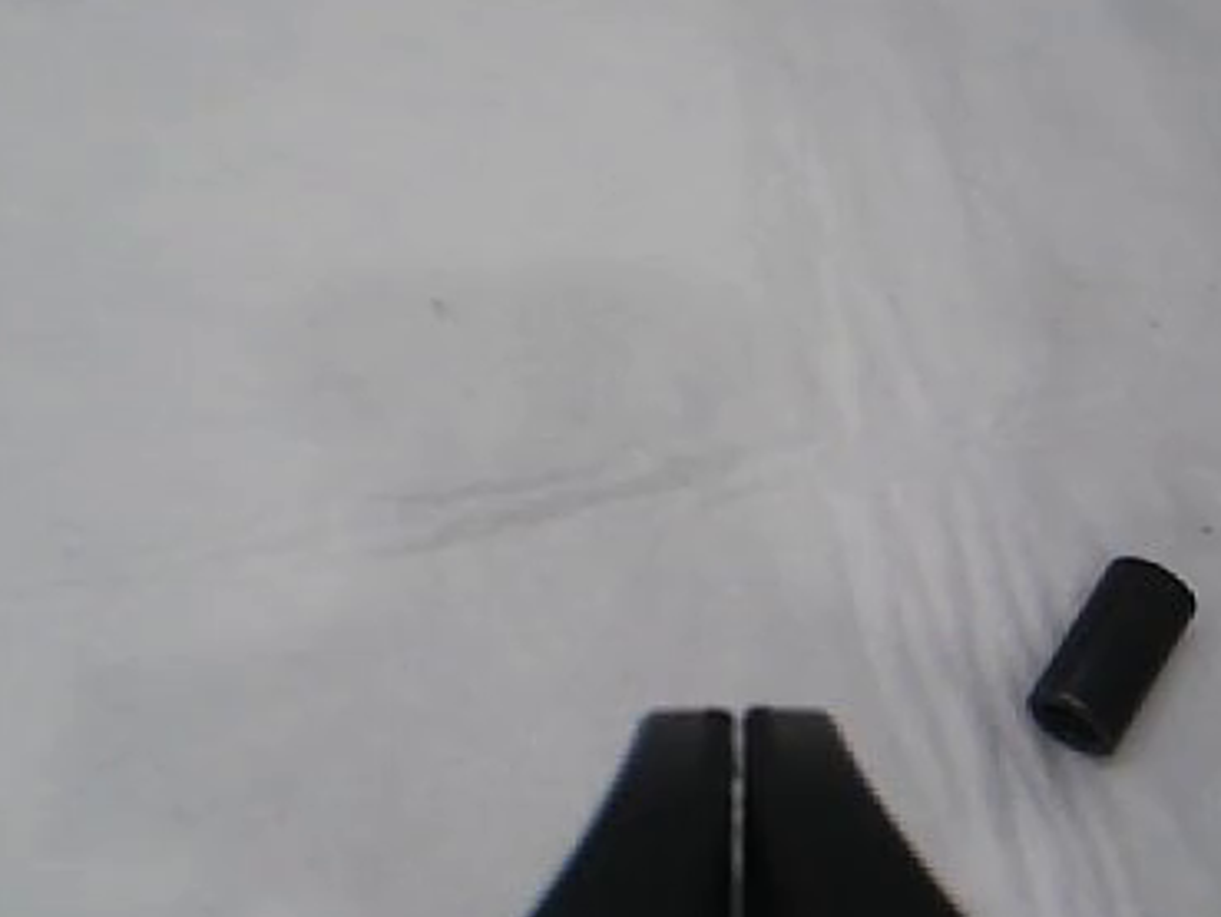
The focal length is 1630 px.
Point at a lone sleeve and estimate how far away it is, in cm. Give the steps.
Position in the image: (1113, 653)
Edges: (1062, 739), (1164, 569)
Span in the image = √((1164 - 1062)² + (739 - 569)²) = 198 px
True span ≈ 3.6 cm
Distance = focal length · true span / span in the image = 1630 · 3.6 / 198 = 29.6 cm
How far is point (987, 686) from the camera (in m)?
0.301
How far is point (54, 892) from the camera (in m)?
0.267
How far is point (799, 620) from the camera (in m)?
0.302
